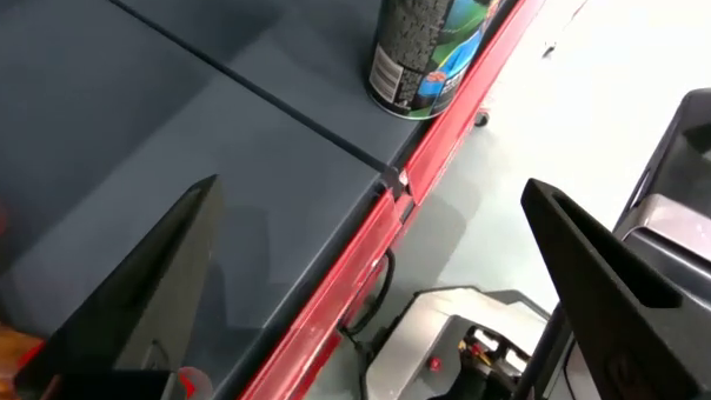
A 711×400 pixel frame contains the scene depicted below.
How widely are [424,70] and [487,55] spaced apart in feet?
0.369

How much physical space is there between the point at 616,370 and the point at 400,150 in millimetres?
194

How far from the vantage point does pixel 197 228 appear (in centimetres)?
10.1

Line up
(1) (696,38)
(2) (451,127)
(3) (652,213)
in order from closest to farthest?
(2) (451,127)
(3) (652,213)
(1) (696,38)

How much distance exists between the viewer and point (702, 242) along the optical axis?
400 mm

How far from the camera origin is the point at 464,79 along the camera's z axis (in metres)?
0.298

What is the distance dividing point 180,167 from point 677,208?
1.592 ft

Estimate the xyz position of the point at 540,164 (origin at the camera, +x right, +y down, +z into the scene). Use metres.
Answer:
(0.698, -0.133, 1.471)

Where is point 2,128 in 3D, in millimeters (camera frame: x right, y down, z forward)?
(-223, -45, 241)

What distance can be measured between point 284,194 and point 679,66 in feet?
7.656

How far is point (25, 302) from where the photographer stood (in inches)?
7.86

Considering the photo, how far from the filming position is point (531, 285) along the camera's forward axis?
126.8 centimetres

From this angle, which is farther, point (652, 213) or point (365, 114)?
point (652, 213)

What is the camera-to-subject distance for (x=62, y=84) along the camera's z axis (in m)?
0.260

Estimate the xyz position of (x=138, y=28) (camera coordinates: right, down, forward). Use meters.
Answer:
(-0.161, -0.127, 0.286)

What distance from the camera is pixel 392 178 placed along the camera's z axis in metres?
0.256

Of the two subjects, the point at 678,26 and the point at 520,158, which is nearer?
the point at 520,158

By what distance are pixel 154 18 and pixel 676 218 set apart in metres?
0.527

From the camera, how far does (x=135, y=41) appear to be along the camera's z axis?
0.921 feet

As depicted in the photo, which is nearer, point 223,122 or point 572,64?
point 223,122

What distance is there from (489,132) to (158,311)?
4.987 feet

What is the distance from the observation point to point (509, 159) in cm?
144.4

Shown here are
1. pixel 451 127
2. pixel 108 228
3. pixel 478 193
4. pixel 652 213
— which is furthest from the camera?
pixel 478 193
